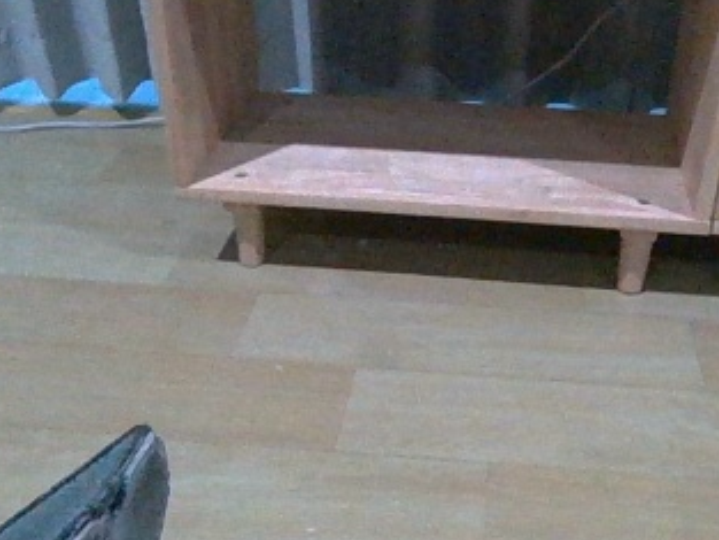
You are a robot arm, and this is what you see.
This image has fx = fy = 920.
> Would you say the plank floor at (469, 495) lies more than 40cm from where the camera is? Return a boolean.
True
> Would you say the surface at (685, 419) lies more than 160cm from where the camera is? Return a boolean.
False
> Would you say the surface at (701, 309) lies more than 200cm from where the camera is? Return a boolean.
False
